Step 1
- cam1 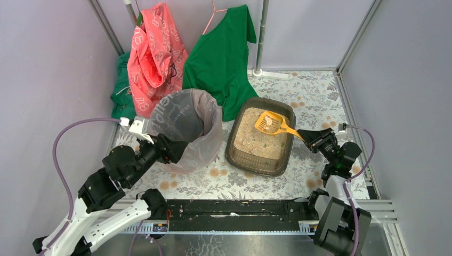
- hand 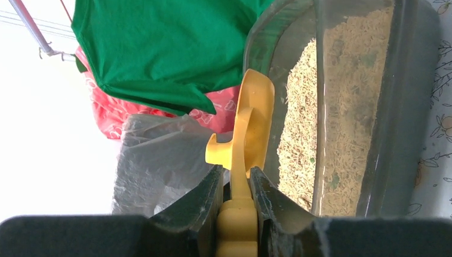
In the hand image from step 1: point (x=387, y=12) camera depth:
17.1 cm
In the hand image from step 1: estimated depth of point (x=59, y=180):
88.1 cm
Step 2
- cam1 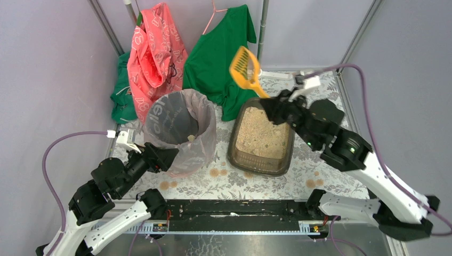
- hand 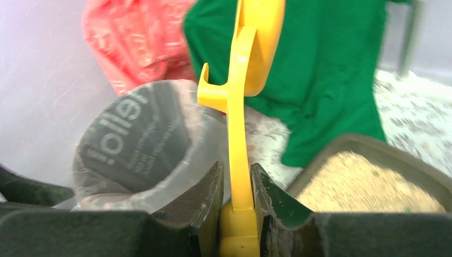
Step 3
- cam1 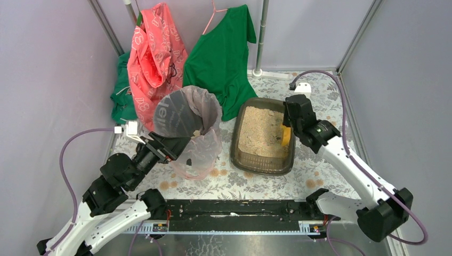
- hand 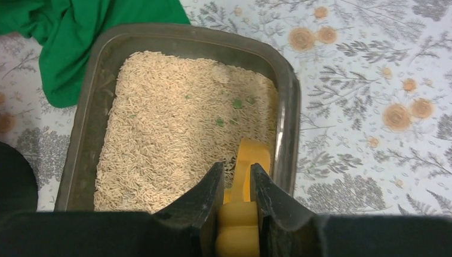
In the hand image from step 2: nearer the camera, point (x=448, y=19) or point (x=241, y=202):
Point (x=241, y=202)
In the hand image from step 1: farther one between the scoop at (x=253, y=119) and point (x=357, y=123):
The scoop at (x=253, y=119)
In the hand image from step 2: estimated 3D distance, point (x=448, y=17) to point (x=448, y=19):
0.7 cm
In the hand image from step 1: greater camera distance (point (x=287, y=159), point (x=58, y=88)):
Point (x=58, y=88)
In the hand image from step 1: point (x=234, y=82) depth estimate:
60.2 cm
